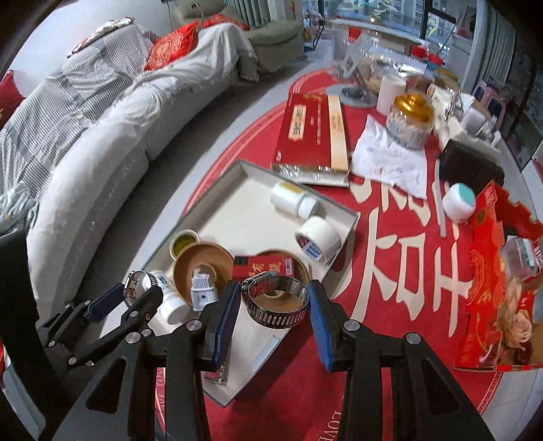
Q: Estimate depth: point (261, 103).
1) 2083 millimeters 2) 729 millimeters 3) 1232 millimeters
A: 3
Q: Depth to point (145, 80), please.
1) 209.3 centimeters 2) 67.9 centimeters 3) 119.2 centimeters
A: 2
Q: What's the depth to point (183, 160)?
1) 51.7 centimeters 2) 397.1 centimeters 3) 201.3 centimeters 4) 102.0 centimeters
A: 4
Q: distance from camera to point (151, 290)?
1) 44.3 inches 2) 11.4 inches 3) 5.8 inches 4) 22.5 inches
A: 3
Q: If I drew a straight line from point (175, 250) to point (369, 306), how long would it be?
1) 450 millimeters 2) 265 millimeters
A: 2
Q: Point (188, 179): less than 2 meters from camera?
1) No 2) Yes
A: 2
